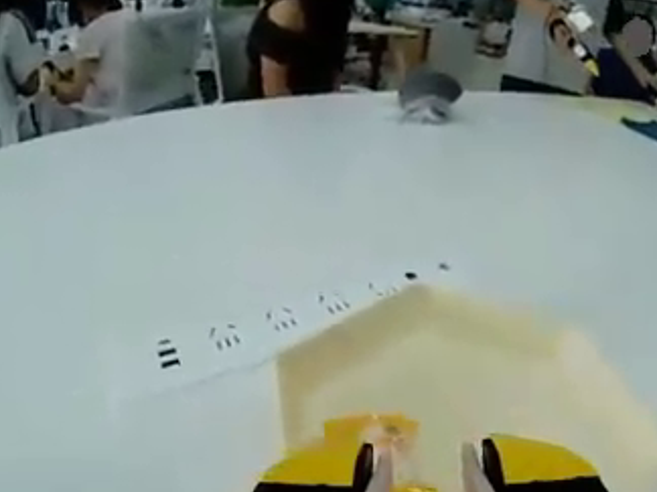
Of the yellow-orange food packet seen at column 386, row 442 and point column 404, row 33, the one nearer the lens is the yellow-orange food packet seen at column 386, row 442.
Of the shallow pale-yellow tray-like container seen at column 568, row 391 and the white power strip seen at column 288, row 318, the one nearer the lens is the shallow pale-yellow tray-like container.
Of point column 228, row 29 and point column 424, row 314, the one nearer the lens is point column 424, row 314.
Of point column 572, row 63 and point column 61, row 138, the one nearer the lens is point column 61, row 138.
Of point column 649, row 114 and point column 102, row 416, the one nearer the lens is point column 102, row 416.
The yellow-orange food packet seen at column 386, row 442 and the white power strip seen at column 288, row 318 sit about 121 mm from each other.
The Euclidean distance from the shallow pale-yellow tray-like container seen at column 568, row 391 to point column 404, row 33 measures 3273 mm.
